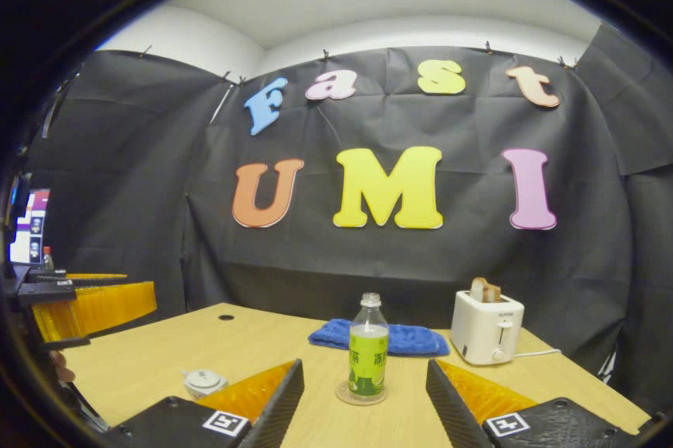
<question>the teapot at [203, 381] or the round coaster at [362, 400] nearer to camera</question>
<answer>the teapot</answer>
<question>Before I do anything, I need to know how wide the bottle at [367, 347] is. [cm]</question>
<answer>5.7 cm</answer>
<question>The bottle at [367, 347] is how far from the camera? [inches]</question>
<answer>13.7 in</answer>
